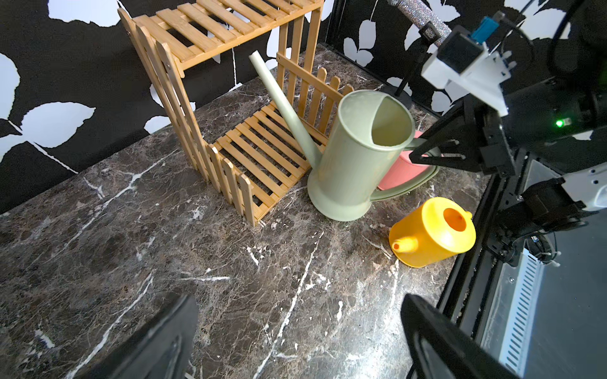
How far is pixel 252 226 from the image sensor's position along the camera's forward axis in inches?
17.45

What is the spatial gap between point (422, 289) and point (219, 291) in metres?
0.392

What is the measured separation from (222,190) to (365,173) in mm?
282

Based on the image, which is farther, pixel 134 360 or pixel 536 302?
pixel 536 302

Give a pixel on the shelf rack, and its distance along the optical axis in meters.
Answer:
(210,29), 0.277 meters

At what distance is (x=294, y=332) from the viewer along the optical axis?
363 mm

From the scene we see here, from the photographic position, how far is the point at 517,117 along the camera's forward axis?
213mm

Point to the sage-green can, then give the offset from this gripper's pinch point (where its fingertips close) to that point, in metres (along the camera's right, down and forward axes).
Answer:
[355,164], offset (0.085, -0.077, 0.223)

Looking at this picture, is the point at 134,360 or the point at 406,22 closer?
the point at 134,360

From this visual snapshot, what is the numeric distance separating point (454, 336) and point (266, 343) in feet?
1.183

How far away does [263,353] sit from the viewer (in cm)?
34.4

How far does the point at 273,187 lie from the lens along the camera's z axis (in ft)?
1.537

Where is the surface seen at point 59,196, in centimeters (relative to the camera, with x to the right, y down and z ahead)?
(-47.5, 2.5, 42.2)

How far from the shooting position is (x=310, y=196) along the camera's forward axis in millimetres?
455

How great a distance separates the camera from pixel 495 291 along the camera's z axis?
0.436 metres

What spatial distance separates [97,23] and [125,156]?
241 millimetres

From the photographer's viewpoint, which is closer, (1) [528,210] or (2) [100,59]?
(2) [100,59]

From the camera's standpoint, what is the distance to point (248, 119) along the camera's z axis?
55.9cm

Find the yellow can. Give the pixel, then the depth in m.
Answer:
(433, 234), 0.351 m

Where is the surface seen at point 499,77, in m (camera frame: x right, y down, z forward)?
(0.208, -0.102, 0.218)
